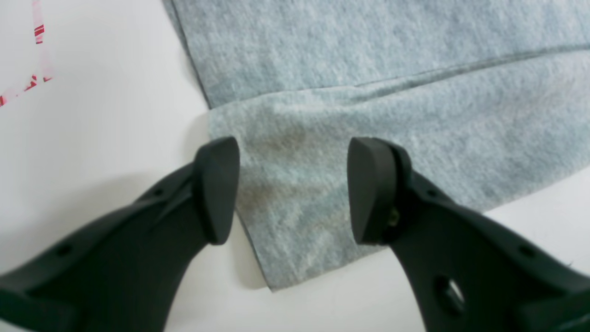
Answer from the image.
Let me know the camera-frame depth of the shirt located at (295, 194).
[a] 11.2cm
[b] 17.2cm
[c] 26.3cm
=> b
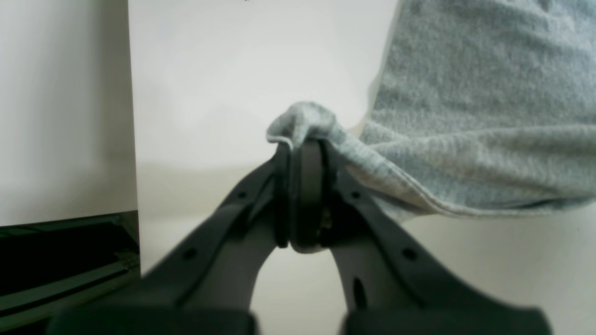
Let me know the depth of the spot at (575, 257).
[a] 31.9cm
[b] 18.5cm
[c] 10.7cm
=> b
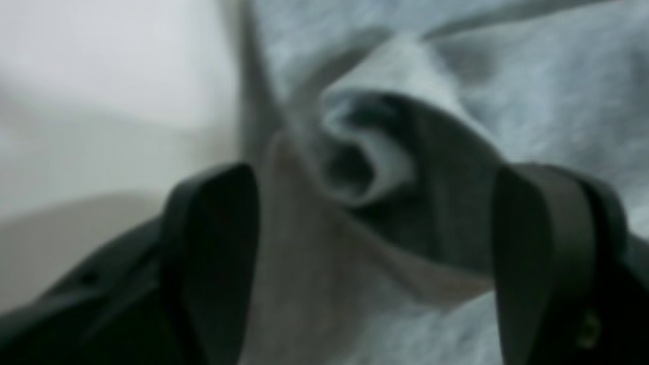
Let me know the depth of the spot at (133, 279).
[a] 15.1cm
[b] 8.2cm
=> b
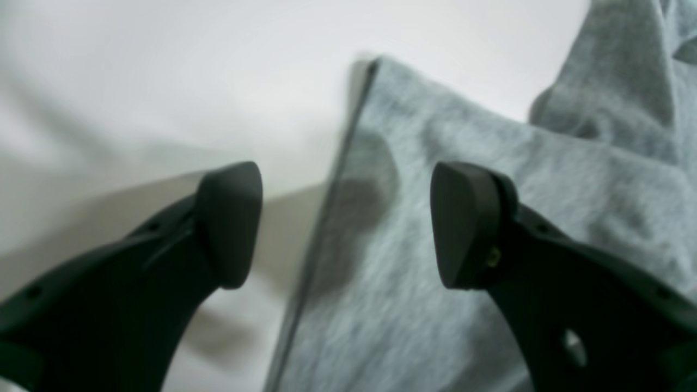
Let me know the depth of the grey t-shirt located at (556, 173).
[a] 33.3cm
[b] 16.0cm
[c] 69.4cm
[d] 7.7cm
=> b
